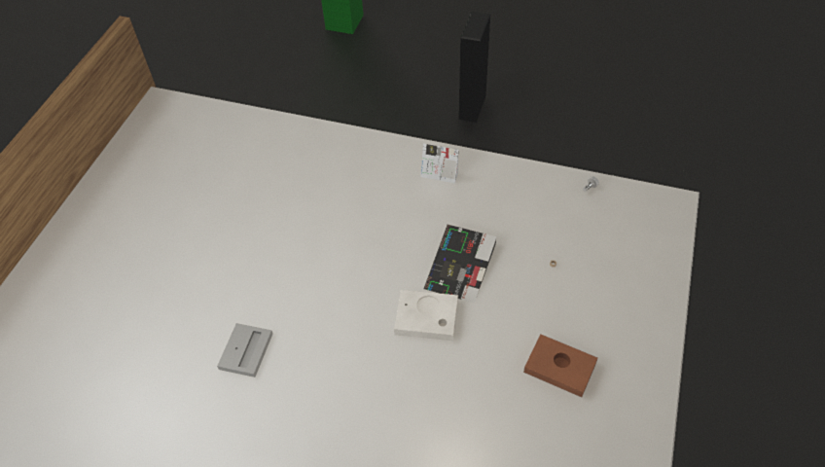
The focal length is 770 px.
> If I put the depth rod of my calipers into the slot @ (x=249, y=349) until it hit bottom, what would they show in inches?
0.3
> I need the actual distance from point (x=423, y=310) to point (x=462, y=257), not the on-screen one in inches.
4.5
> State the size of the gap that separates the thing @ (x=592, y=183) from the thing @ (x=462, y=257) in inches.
7.2
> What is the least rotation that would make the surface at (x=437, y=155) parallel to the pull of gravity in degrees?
20
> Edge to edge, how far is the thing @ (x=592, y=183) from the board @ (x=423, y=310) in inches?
11.8
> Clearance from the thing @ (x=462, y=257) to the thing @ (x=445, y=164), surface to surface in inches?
4.1
